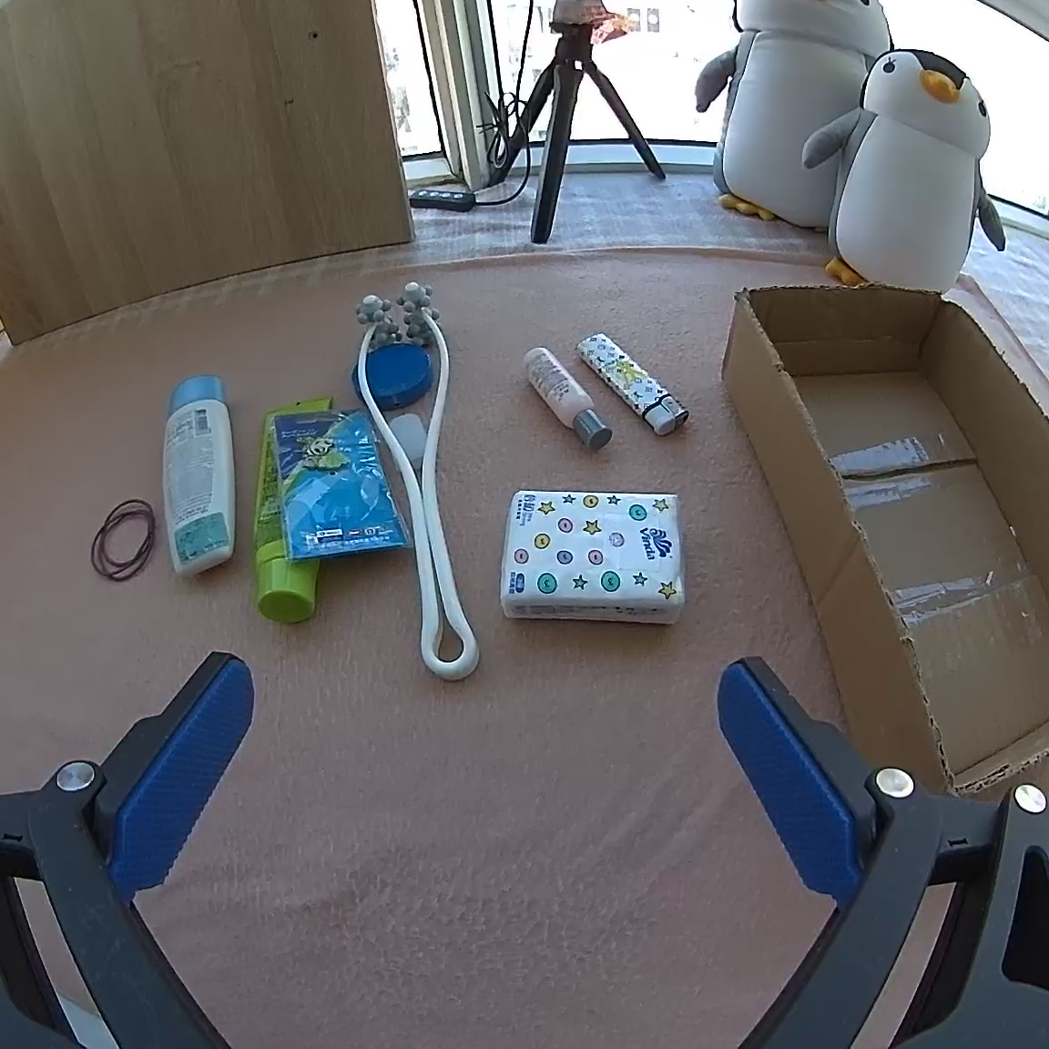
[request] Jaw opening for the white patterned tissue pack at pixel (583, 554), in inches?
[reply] 2.9 inches or so.
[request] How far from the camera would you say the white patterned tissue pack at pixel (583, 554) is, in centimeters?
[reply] Somewhere near 22.7 centimeters.
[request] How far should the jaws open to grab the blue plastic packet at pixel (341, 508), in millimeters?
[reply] 54 millimeters or so.
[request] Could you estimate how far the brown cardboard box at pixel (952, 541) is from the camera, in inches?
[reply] 8.8 inches, roughly.
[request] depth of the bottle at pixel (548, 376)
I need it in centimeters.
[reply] Roughly 30.5 centimeters.
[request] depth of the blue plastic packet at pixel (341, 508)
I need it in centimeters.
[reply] Maybe 27.1 centimeters.
